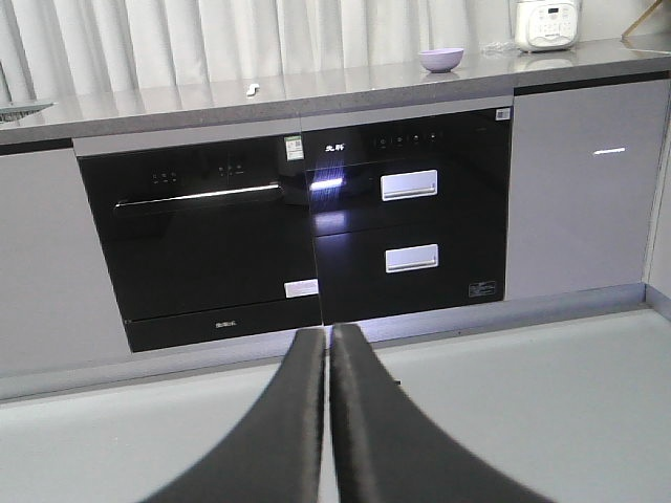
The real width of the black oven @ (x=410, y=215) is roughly 22.7 inches.
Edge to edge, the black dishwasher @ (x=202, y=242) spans 22.3 inches.
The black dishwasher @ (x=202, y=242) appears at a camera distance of 57.9 inches.
